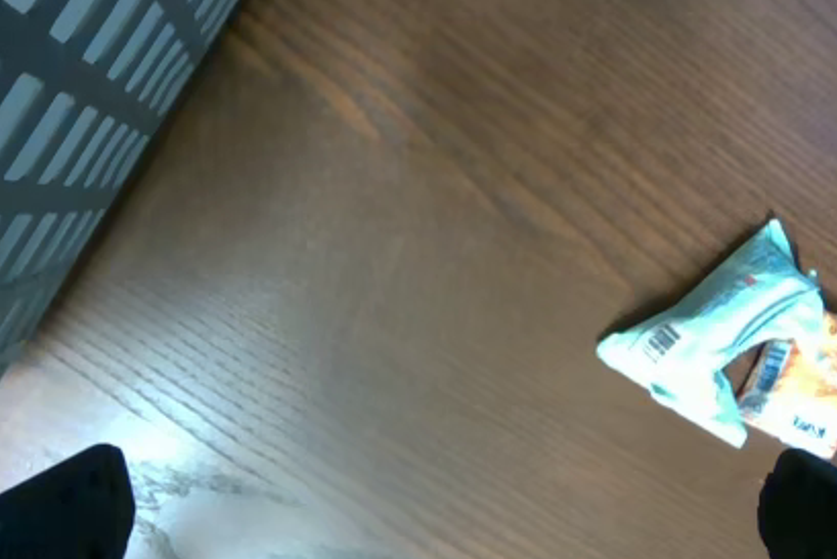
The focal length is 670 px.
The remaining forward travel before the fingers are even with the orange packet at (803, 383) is 8.8 in.
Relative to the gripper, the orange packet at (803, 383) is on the right.
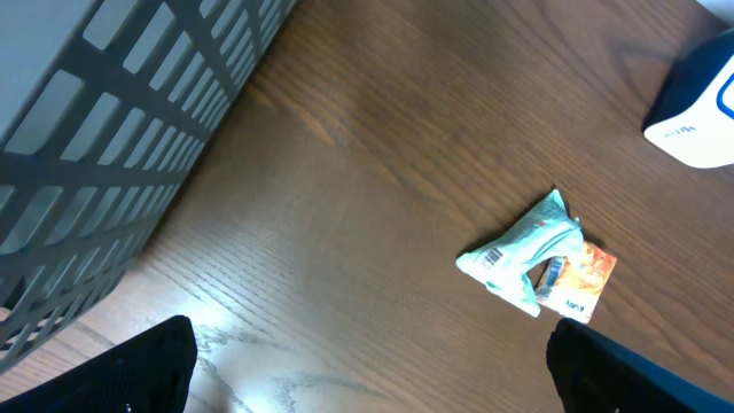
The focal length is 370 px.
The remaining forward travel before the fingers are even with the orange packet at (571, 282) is 8.6 in.
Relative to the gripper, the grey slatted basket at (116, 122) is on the left.
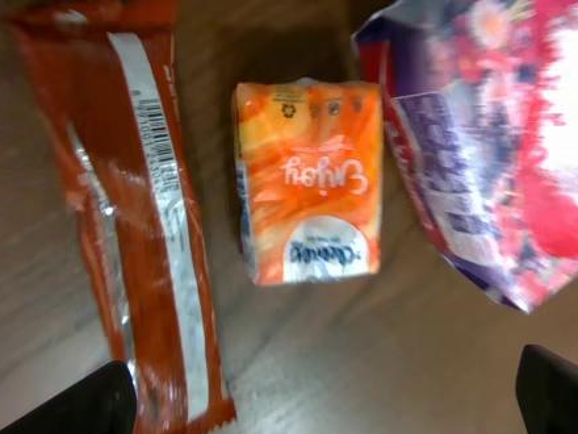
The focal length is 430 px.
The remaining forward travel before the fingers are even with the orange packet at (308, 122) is 3.0 in.
